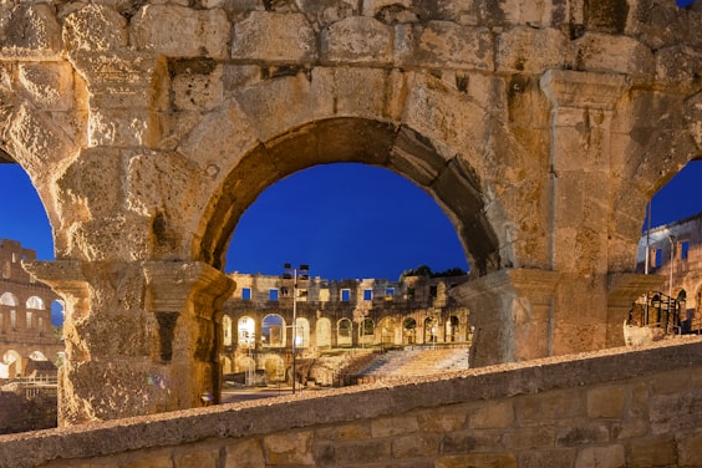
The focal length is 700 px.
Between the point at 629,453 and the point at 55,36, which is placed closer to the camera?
the point at 629,453

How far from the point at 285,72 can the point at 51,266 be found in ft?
6.67

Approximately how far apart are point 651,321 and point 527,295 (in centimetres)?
1859

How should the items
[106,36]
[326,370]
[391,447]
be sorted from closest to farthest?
[391,447], [106,36], [326,370]

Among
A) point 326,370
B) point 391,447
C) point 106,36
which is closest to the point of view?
point 391,447

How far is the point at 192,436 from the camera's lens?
9.18 ft

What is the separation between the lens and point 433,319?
1108 inches

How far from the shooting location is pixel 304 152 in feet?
19.1

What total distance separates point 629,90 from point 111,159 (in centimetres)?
377

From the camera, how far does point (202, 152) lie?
4.86m

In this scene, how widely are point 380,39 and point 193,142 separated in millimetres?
1503

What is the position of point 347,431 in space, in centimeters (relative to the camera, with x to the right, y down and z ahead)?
(-1, 77, 287)

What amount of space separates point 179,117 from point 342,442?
2.85m

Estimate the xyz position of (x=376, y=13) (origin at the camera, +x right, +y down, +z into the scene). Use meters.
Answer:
(0.18, -1.59, 4.92)

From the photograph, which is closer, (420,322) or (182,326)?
(182,326)

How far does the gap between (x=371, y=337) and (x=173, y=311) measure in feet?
80.6

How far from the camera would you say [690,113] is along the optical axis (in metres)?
5.25

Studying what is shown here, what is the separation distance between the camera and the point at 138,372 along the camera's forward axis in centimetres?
477

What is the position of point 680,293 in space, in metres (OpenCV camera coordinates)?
(12.01, 2.11, 25.76)

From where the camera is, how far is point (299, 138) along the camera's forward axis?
536cm

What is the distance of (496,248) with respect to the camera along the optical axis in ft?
17.8

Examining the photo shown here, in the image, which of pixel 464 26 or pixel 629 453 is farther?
pixel 464 26

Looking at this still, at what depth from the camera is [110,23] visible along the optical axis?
186 inches
